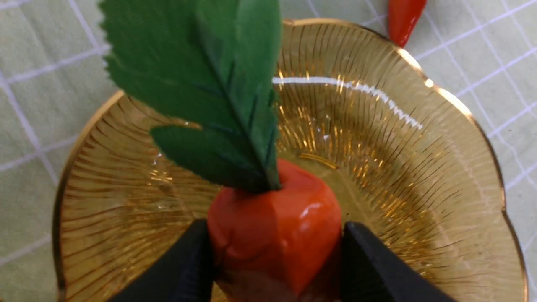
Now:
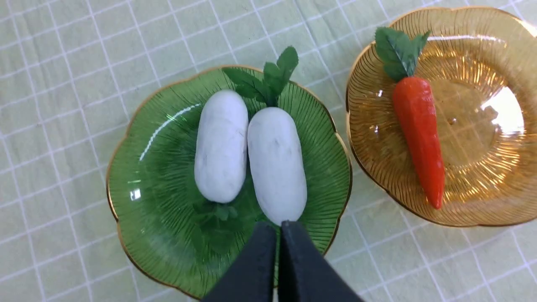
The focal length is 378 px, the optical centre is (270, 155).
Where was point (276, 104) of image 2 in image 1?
out of view
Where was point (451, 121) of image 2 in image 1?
hidden
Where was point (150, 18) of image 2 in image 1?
out of view
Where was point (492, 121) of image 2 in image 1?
hidden
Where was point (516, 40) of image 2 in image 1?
[397, 87]
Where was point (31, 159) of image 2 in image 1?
out of view
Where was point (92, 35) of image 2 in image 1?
out of view
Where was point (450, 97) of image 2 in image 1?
hidden
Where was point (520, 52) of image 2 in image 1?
[402, 109]
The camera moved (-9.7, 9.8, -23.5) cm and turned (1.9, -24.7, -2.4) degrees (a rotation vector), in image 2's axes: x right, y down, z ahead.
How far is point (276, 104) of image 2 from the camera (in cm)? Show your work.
In image 1: out of view, so can't triangulate
Depth ≈ 41.6 cm
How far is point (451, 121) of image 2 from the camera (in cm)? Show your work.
In image 1: hidden, so can't triangulate
Depth ≈ 43.3 cm
